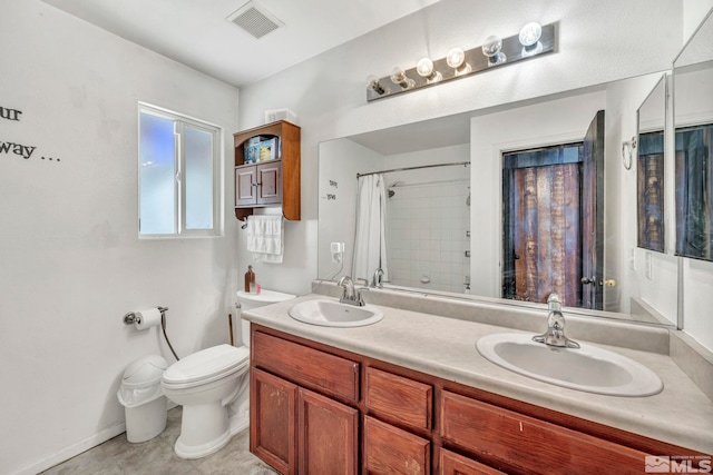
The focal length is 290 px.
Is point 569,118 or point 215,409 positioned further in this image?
point 215,409

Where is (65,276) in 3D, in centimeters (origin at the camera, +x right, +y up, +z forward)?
(-169, -23, 169)

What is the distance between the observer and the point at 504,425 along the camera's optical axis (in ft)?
2.82

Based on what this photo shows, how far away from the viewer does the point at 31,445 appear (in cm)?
156

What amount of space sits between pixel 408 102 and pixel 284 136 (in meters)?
0.89

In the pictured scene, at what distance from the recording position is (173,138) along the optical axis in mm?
2262

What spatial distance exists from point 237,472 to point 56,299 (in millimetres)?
1415

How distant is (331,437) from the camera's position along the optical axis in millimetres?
1234

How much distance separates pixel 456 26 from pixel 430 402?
1780 millimetres

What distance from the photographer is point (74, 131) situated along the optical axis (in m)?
1.72

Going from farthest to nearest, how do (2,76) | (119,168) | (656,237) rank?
(119,168) > (2,76) > (656,237)

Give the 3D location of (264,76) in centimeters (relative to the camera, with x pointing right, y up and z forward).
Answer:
(-75, 132, 237)

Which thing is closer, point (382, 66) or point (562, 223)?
point (562, 223)

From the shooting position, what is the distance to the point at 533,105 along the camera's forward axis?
1.33 m

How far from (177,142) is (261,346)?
1756mm

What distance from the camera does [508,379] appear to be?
85cm

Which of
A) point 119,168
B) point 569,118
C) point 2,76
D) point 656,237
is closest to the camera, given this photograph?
point 656,237

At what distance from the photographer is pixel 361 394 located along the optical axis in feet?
3.84

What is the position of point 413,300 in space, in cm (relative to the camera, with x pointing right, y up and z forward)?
(32, -35, 162)

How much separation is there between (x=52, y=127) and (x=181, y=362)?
1.54 metres

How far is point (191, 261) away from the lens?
2273mm

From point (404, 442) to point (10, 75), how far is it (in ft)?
8.43

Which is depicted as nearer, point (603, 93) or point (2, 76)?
point (603, 93)
